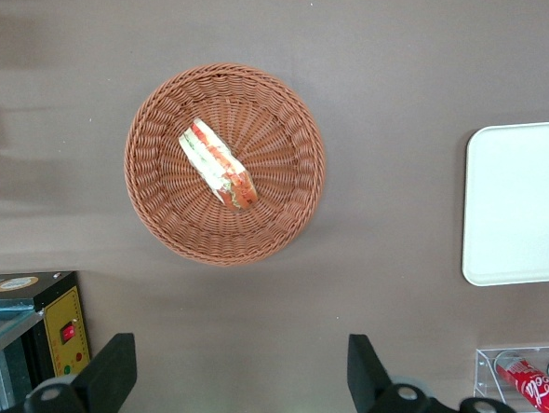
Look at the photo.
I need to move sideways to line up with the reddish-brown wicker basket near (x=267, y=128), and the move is 8 mm to the right.
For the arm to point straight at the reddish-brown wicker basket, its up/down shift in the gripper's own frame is 132 mm up.
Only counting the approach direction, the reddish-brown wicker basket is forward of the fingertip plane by 423 mm.
